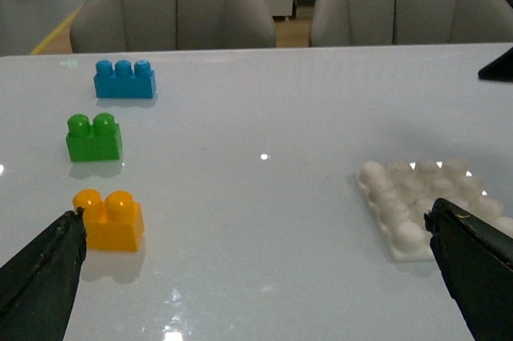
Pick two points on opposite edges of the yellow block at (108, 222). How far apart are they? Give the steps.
Actual span: about 5.7 cm
Edges: (108, 194), (108, 251)
Span in pixels = 251 - 194 = 57 px
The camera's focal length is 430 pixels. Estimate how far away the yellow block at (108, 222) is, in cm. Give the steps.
Distance = focal length * actual span / span in pixels = 430 * 5.7 / 57 = 43.0 cm
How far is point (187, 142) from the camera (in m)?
0.591
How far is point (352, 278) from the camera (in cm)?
38.5
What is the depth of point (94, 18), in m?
0.922
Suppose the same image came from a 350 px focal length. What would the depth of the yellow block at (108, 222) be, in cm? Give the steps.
Distance = focal length * actual span / span in pixels = 350 * 5.7 / 57 = 35.0 cm
